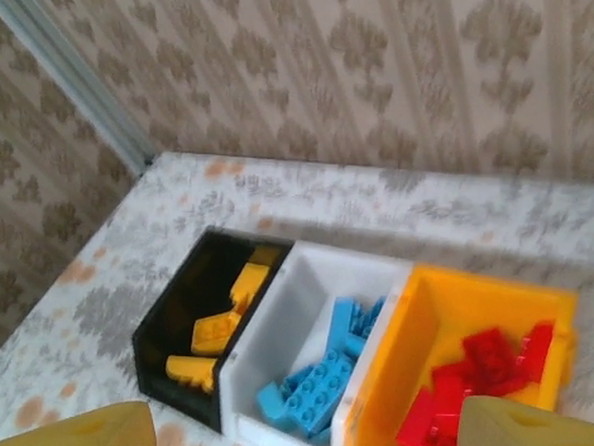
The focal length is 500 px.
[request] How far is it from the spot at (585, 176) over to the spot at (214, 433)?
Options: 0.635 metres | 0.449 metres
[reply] 0.449 metres
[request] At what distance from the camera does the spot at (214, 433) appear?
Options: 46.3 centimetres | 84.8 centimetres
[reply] 46.3 centimetres
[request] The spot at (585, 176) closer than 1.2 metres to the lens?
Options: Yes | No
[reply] Yes
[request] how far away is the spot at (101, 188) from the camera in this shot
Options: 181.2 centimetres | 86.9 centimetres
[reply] 86.9 centimetres
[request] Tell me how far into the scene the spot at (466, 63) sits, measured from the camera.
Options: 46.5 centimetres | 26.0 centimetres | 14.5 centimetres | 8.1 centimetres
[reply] 46.5 centimetres
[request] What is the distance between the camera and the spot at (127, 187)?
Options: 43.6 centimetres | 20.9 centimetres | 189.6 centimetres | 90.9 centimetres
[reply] 90.9 centimetres
